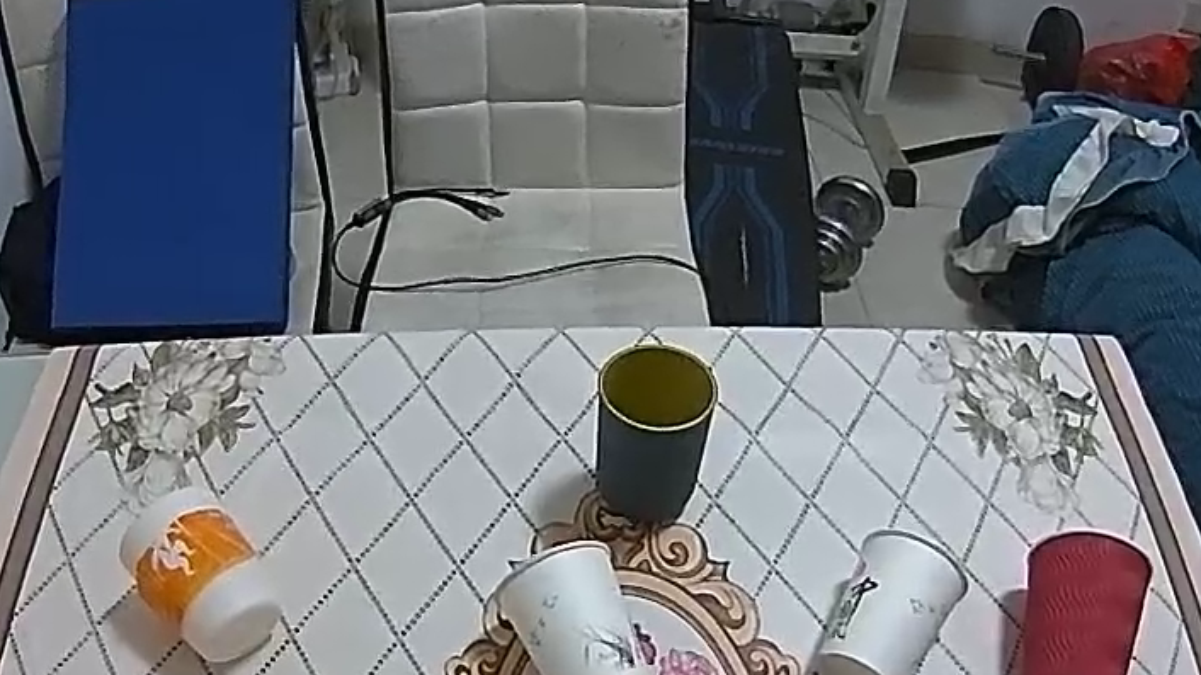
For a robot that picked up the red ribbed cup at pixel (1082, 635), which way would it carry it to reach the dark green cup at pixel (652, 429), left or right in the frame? Left.
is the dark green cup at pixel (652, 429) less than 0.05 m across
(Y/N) N.
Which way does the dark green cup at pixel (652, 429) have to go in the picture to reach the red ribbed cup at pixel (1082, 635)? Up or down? Down.
